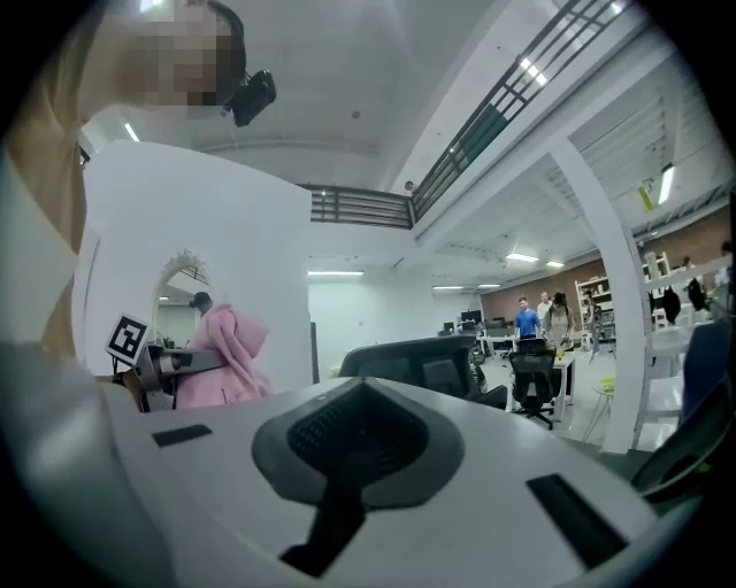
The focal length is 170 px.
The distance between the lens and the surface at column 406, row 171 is 4346 millimeters.
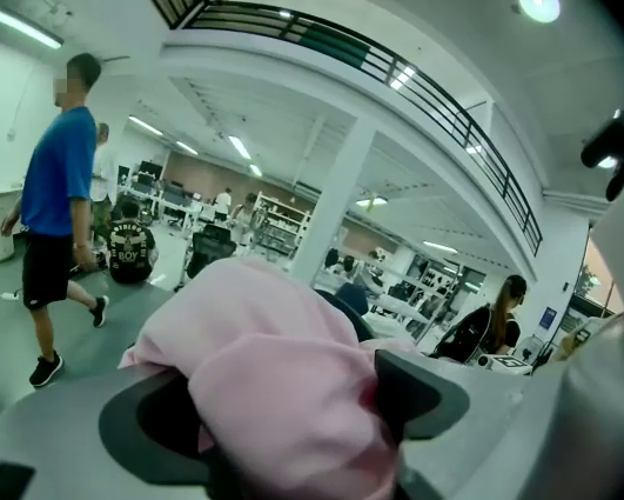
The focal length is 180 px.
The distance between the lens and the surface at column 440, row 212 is 3181 millimeters.
